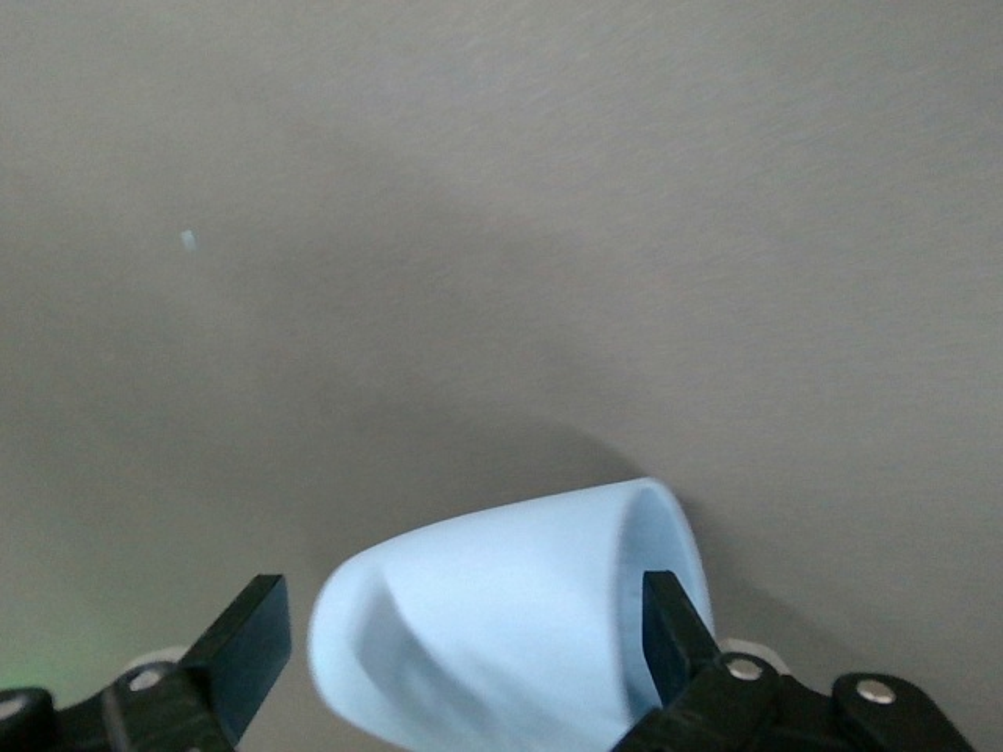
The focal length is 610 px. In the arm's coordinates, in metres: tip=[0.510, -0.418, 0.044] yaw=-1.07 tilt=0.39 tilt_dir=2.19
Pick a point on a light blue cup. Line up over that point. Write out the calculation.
Light blue cup: at (481, 630)
Spot straight below the gripper: (468, 612)
Offset right in the picture ≈ 0.011 m
Offset up in the picture ≈ 0.005 m, ignoring height (the point only appears below the landing spot because of the viewpoint)
Picture right, in the arm's axes = (cos(yaw), sin(yaw)) = (cos(-1.07), sin(-1.07)) = (0.480, -0.877)
Picture up, in the arm's axes = (-sin(yaw), cos(yaw)) = (0.877, 0.480)
Move = offset right × picture right + offset up × picture up = 0.011 × (0.480, -0.877) + 0.005 × (0.877, 0.480) = (0.010, -0.007) m
Goal = tip + move = (0.510, -0.418) + (0.010, -0.007) = (0.520, -0.425) m
Length of the move = √(0.010² + (-0.007)²) = 0.012 m
Lined up before moving (within 0.02 m)? 0.012 < 0.02, so yes
